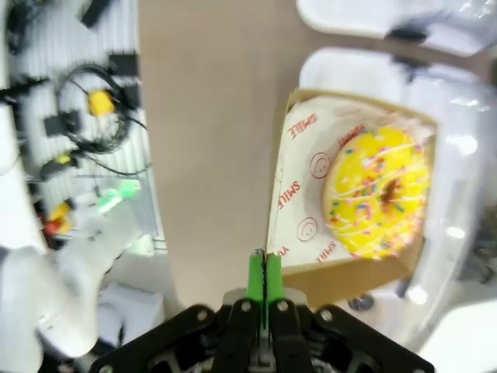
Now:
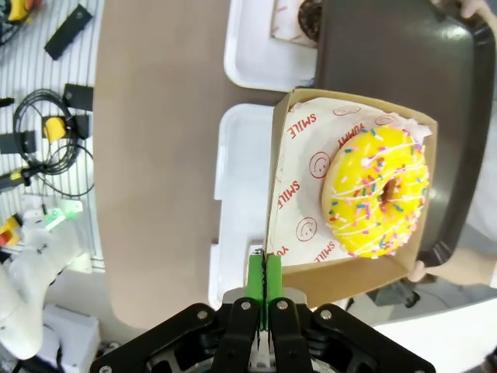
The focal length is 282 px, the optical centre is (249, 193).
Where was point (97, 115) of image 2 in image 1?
[147, 80]
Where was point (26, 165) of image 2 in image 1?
[76, 147]
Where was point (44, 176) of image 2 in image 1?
[96, 156]
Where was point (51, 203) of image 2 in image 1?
[106, 185]
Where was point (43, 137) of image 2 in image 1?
[91, 114]
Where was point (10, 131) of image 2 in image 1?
[53, 112]
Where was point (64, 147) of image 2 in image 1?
[116, 123]
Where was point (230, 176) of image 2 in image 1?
hidden
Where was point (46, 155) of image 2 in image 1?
[96, 134]
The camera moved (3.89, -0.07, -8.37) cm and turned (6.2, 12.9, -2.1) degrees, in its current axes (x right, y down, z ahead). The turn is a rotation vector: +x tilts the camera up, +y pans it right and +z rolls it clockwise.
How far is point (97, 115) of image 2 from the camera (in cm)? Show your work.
Same point in image 1: (147, 80)
Lens distortion: too large to triangulate
Estimated depth ~ 47.7 cm
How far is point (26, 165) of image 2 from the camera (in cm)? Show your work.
Same point in image 1: (76, 147)
Lens distortion: too large to triangulate
Estimated depth ~ 61.7 cm
